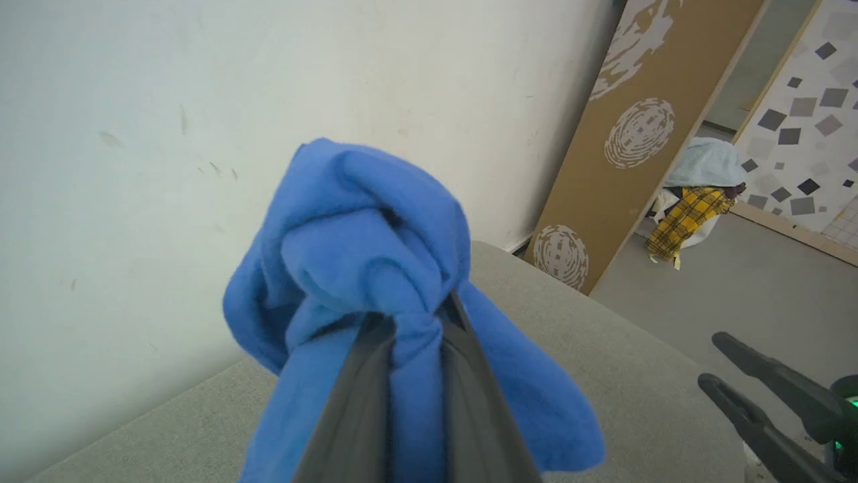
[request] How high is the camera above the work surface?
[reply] 0.370 m
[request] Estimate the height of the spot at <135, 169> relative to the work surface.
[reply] 0.218 m
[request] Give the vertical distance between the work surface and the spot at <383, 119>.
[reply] 0.235 m
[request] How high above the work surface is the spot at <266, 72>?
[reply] 0.298 m
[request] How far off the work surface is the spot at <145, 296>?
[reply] 0.069 m
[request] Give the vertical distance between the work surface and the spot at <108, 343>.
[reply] 0.022 m
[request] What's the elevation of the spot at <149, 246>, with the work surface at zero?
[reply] 0.132 m
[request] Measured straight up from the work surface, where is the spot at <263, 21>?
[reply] 0.344 m
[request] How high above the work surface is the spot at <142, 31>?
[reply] 0.333 m
